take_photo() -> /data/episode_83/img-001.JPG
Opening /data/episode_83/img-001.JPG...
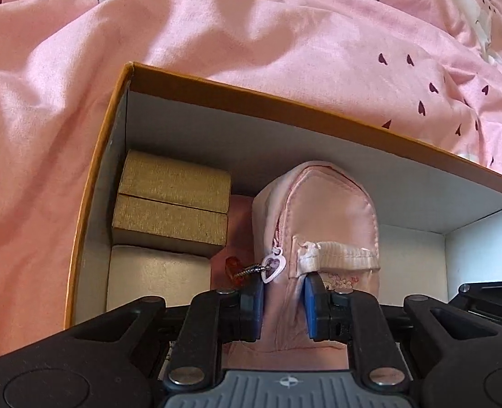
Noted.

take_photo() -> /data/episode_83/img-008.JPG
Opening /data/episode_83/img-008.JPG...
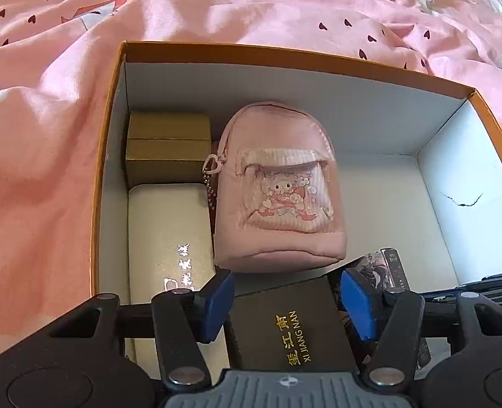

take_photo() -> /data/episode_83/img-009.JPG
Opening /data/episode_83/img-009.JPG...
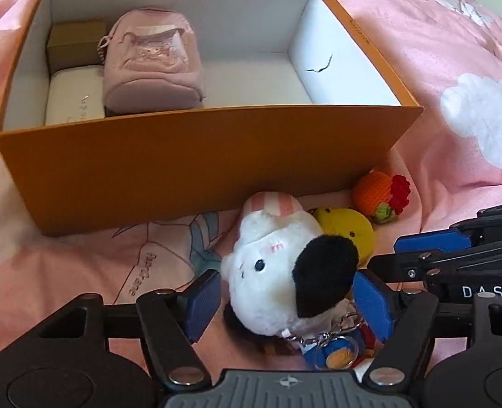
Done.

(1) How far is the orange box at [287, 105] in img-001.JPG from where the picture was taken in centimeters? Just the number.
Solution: 14.2
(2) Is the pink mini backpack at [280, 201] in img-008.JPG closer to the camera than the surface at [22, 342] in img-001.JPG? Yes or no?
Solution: No.
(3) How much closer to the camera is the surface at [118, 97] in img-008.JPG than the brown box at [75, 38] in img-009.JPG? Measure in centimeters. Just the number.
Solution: 8.4
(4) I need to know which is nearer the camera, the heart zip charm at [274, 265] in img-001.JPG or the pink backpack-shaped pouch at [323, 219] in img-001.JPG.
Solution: heart zip charm
